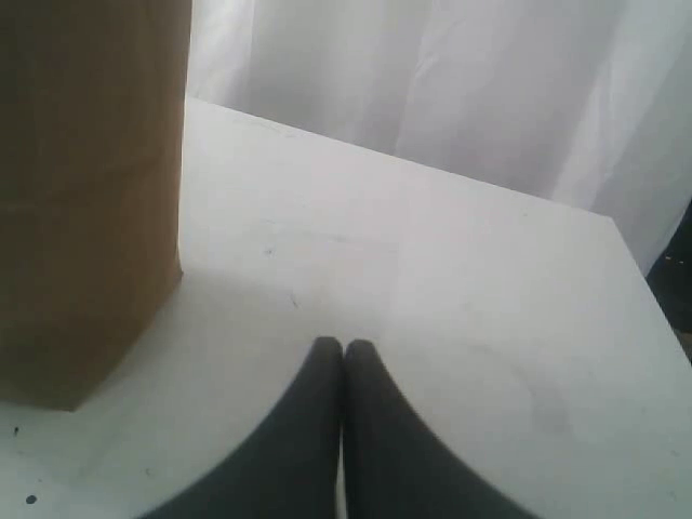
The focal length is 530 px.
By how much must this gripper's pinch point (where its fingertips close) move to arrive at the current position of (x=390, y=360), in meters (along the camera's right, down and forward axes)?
(0.033, 0.057, 0.258)

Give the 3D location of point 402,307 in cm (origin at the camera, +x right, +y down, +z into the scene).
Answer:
(4.7, 5.9, 43.3)

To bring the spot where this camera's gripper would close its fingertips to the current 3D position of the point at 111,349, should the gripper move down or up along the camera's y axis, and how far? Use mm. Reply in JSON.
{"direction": "down", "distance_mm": 35}

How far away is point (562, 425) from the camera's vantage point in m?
0.355

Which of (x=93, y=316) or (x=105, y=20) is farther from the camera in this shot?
(x=93, y=316)

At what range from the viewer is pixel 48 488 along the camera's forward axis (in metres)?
0.258

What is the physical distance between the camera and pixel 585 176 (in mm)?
729

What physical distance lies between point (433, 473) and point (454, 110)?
70.2 cm

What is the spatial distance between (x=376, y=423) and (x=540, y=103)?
696 millimetres

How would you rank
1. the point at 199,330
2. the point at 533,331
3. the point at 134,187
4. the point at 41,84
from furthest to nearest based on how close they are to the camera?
the point at 533,331 > the point at 199,330 > the point at 134,187 > the point at 41,84

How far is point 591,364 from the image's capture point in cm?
41.6

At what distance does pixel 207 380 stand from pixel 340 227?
0.759ft

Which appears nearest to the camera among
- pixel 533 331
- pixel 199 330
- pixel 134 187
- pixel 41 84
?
pixel 41 84

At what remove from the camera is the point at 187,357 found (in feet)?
1.134

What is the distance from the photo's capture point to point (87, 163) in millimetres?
247

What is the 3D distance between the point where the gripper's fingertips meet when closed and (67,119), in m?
0.180

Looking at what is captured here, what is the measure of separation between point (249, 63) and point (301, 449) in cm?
75.3

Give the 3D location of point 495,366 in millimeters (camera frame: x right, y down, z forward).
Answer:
(111, 96, 394)

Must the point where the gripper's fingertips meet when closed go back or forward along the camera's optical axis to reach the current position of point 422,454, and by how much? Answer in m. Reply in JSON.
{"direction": "back", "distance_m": 0.046}

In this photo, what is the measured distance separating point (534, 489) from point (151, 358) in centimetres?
24.3

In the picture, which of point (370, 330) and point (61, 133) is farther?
point (370, 330)

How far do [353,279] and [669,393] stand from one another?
25.5cm

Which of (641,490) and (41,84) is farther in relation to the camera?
(641,490)

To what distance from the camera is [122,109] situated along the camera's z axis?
256mm

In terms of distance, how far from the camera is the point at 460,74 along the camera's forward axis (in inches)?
27.78

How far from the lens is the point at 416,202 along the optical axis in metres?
0.610

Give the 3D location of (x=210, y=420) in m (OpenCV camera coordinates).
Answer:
(-0.078, 0.106, 0.309)
